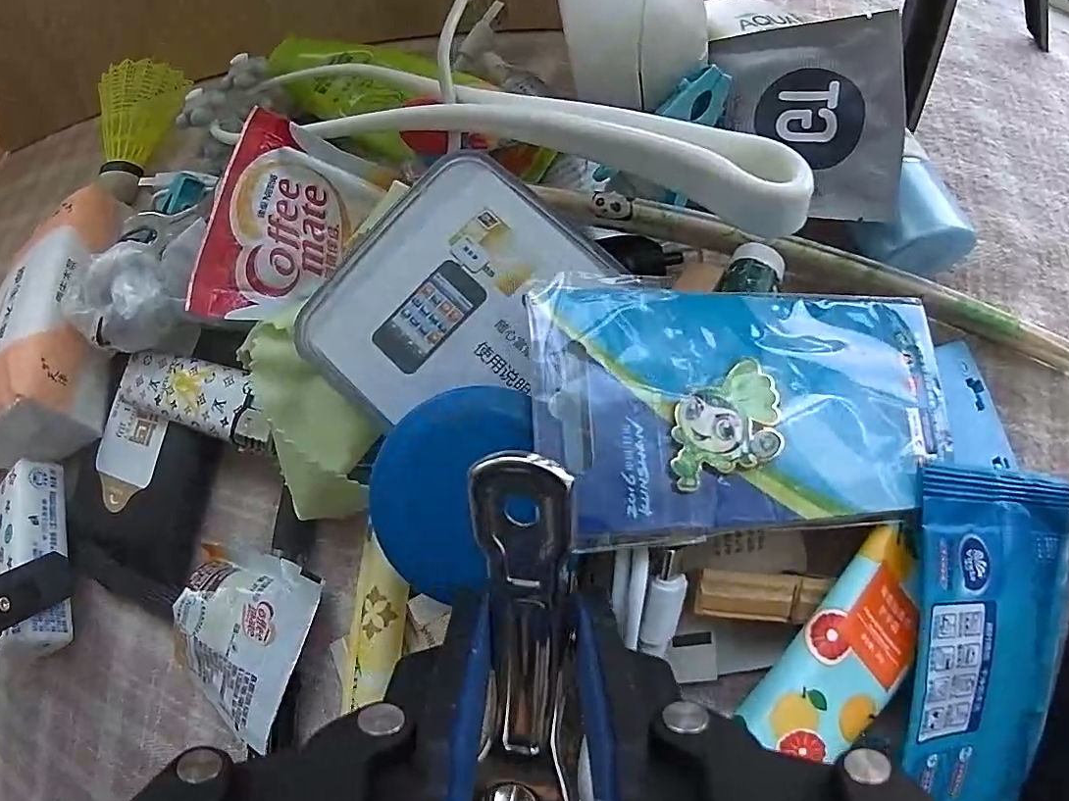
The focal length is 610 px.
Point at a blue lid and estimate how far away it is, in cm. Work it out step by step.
Location: (419, 503)
Opposite edges: (408, 584), (476, 386)
Size in the image = sqrt((476 - 408)^2 + (584 - 386)^2) = 209 px
Actual size: about 4.6 cm
Depth = focal length * actual size / size in the image = 610 * 4.6 / 209 = 13.4 cm
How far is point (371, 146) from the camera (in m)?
0.173
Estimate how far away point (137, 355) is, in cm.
18.6
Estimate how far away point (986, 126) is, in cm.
17.0
